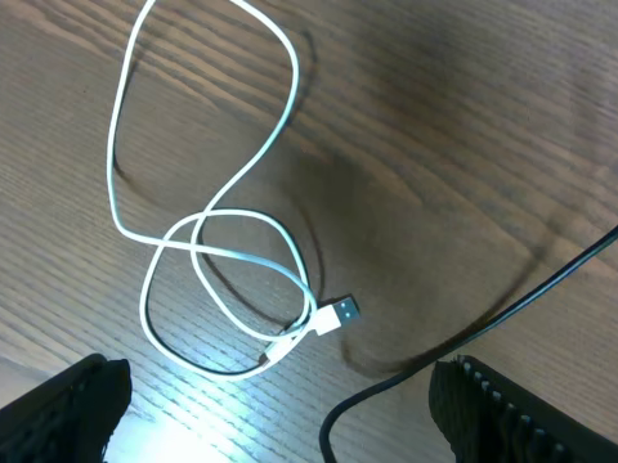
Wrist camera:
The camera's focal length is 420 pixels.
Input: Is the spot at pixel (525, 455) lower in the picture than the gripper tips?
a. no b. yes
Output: b. yes
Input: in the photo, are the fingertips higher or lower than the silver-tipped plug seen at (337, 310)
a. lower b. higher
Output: a. lower
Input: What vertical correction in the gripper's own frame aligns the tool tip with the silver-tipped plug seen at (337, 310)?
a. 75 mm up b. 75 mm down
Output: b. 75 mm down
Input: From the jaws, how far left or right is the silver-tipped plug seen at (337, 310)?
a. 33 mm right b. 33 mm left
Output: a. 33 mm right
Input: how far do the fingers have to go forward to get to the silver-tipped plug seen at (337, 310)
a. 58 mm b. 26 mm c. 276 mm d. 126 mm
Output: d. 126 mm
